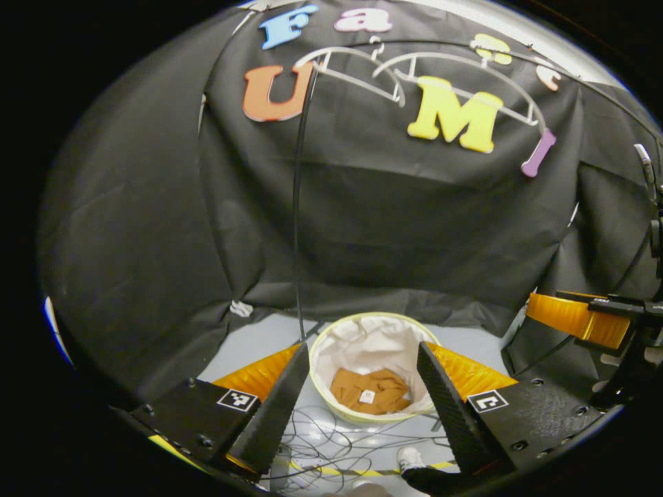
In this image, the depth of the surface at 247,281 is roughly 98.9 centimetres.
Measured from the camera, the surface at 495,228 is 72.8 centimetres away.
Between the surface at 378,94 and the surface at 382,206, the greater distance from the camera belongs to the surface at 382,206.
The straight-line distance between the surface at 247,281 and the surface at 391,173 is 81.4 centimetres.
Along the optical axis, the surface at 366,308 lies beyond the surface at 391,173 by 28.4 centimetres.
